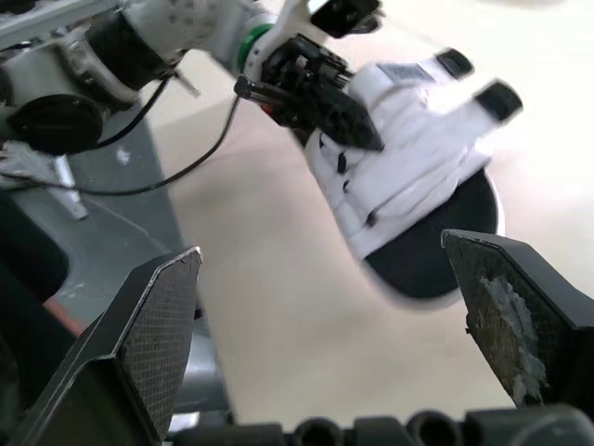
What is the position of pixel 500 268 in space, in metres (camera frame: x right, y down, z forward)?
(0.042, 0.009, 0.075)

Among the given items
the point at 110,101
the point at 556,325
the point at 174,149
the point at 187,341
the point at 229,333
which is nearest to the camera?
the point at 556,325

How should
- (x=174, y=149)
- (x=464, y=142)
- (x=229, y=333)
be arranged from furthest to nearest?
(x=174, y=149), (x=229, y=333), (x=464, y=142)

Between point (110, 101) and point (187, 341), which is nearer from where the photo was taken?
point (187, 341)

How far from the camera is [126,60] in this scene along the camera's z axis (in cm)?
26.6

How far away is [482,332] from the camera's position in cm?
8.4

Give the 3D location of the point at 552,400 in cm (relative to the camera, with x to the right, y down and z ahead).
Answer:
(4.5, 3.1, 6.3)

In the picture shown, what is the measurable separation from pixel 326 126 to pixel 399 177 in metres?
0.061

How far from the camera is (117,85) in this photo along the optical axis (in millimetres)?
276

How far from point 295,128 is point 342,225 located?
0.291ft

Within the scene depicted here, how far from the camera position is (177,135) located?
363 millimetres

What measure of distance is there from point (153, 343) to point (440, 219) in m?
0.150

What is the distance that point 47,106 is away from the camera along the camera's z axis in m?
0.254

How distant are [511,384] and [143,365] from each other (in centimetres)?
7.3

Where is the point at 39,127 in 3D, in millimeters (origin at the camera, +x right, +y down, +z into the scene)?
(-191, -71, 262)

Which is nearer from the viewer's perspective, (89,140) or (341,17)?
(341,17)

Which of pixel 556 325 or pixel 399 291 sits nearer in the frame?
pixel 556 325

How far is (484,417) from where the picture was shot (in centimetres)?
4.9

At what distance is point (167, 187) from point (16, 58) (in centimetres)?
13.9

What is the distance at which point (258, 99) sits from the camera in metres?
0.235

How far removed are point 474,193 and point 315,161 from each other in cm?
10.0

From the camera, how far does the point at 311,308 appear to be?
0.223 metres

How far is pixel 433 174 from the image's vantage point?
175 mm
